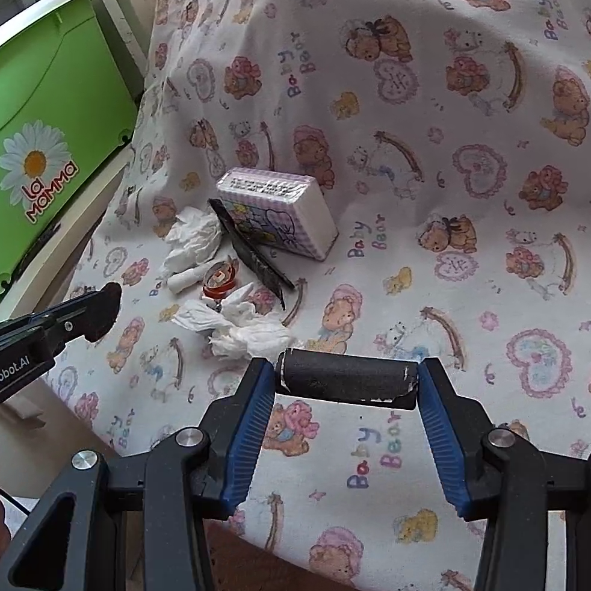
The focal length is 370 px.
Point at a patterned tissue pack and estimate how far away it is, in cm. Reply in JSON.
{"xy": [277, 209], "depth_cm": 20.9}
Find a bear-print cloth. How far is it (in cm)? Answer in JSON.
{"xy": [488, 62], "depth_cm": 16.0}
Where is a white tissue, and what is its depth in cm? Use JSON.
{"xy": [194, 236], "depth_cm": 26.4}
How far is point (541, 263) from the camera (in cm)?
19.1
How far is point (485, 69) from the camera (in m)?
0.164
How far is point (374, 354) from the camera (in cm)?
18.5
